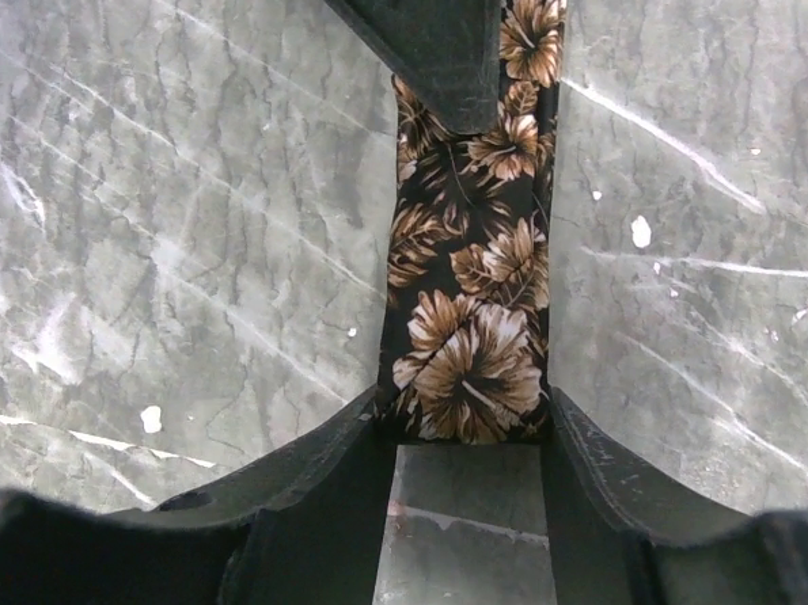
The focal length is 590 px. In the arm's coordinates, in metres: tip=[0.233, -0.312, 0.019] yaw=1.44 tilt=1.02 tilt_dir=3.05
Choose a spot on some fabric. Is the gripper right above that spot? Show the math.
Fabric: at (463, 389)
Spot straight below the gripper: (468, 397)
Gap right in the picture ≈ 0.000 m
Gap up in the picture ≈ 0.002 m
Picture right, in the arm's axes = (cos(yaw), sin(yaw)) = (cos(1.44), sin(1.44)) = (0.130, 0.991)
Picture up, in the arm's axes = (-sin(yaw), cos(yaw)) = (-0.991, 0.130)
Move = gap right × picture right + gap up × picture up = 0.000 × (0.130, 0.991) + 0.002 × (-0.991, 0.130) = (-0.002, 0.000) m
Target = tip + move = (0.233, -0.312) + (-0.002, 0.000) = (0.231, -0.312) m
Length of the move = √((-0.002)² + 0.000²) = 0.002 m
Lined up (within 0.02 m)? 0.002 < 0.02, so yes
